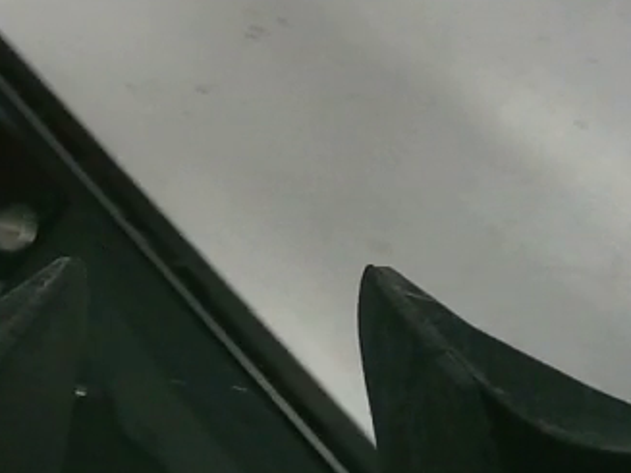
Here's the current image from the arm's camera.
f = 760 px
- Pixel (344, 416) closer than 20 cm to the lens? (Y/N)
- N.
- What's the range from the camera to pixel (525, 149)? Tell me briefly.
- Pixel (525, 149) is at a depth of 35.5 cm.
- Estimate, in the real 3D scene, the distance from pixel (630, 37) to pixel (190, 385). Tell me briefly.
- Between pixel (630, 37) and pixel (190, 385), the distance is 26.7 cm.
